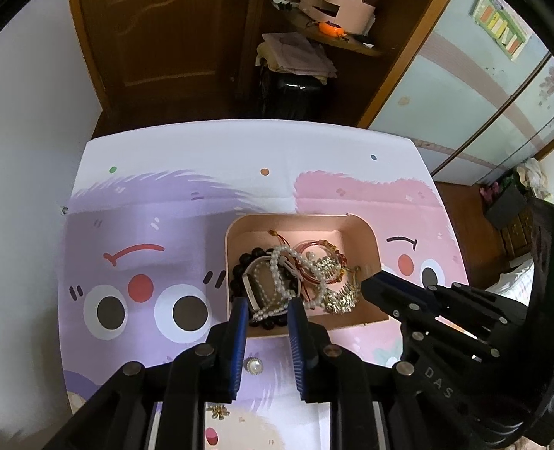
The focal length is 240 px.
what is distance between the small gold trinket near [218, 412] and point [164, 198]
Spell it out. twenty-seven centimetres
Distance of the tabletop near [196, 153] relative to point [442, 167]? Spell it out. one hundred fifty-six centimetres
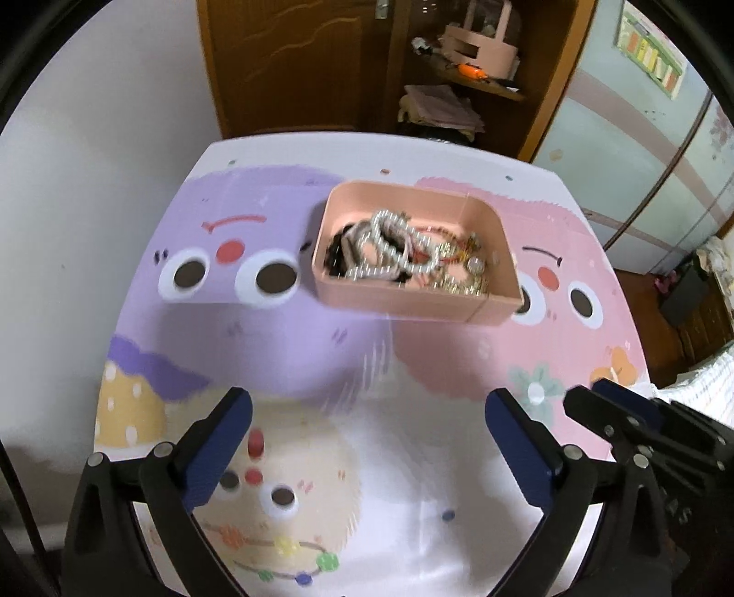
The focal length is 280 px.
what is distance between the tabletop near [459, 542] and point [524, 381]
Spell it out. fifteen centimetres
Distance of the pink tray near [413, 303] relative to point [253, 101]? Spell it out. one hundred forty-five centimetres
